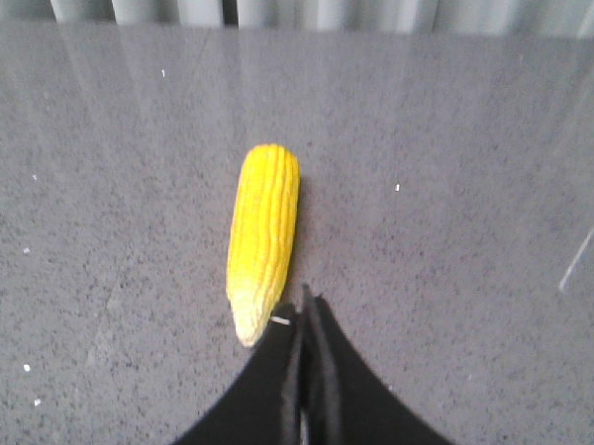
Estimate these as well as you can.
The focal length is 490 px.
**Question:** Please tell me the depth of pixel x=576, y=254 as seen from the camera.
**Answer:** 39.9 centimetres

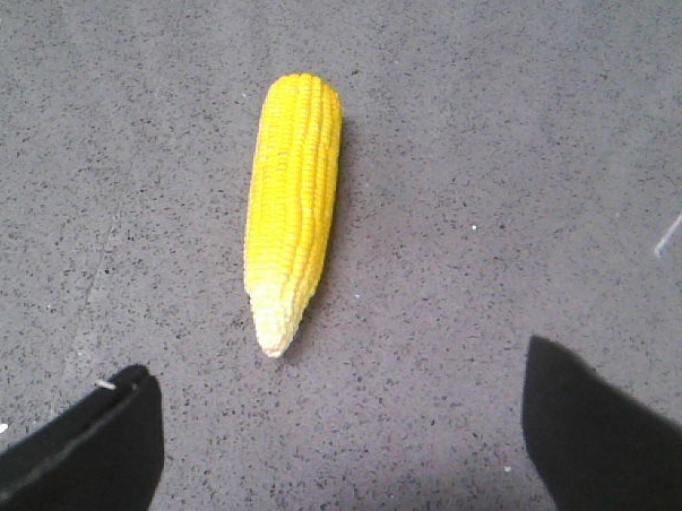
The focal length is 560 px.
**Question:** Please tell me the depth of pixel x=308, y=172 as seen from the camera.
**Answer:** 30.4 centimetres

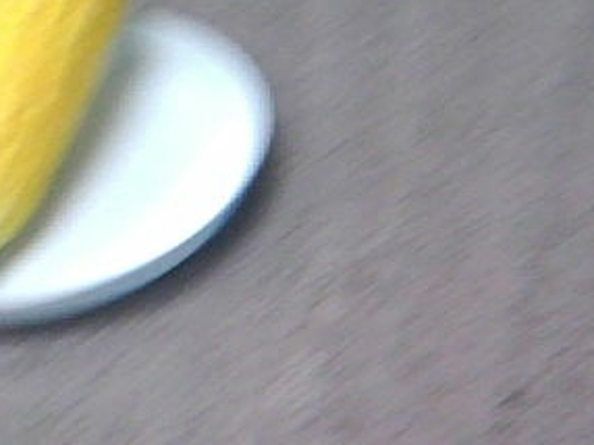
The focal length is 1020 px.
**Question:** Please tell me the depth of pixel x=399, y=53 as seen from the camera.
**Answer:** 51.2 centimetres

